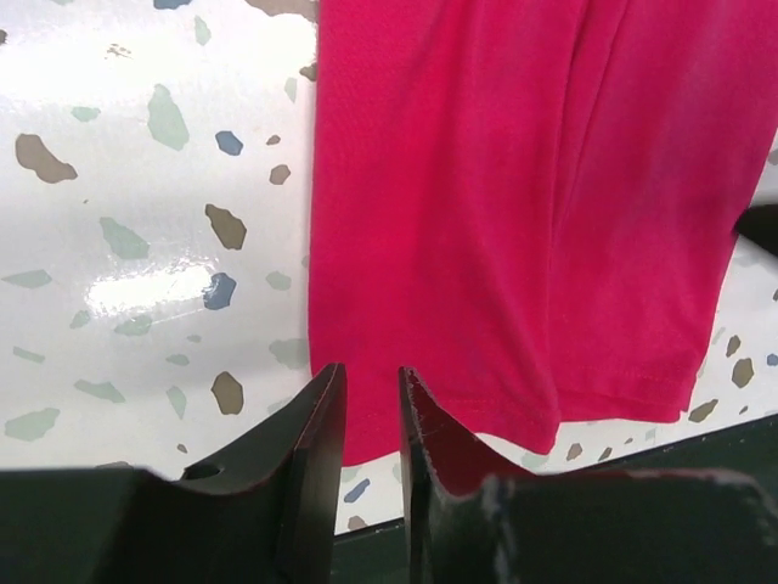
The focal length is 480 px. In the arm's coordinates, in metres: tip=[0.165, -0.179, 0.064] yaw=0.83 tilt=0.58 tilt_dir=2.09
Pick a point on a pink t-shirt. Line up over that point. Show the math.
Pink t-shirt: at (536, 173)
Going straight down, the gripper lands at: (350, 318)
Error right in the image: about 0.077 m
Error up in the image: about 0.060 m
Image right, in the arm's axes = (cos(yaw), sin(yaw)) = (cos(0.83), sin(0.83)) = (0.675, 0.738)
Image up, in the arm's axes = (-sin(yaw), cos(yaw)) = (-0.738, 0.675)
Move = error right * image right + error up * image up = 0.077 * (0.675, 0.738) + 0.060 * (-0.738, 0.675) = (0.008, 0.097) m
Target = tip + move = (0.165, -0.179) + (0.008, 0.097) = (0.173, -0.082) m
Length of the move = sqrt(0.008^2 + 0.097^2) = 0.097 m
Lined up to begin with (within 0.02 m)? 0.097 >= 0.02, so no
